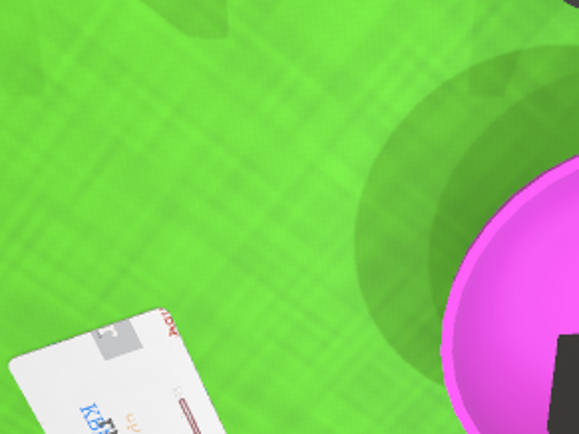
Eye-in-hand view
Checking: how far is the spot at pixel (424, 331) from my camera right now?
About 22.5 centimeters from the camera.
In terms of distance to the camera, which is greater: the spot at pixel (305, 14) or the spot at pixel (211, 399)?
The spot at pixel (211, 399) is more distant.
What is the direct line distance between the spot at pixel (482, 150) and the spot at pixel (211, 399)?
About 11.5 centimeters, straight-line.
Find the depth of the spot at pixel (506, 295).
Maybe 21.6 centimeters.
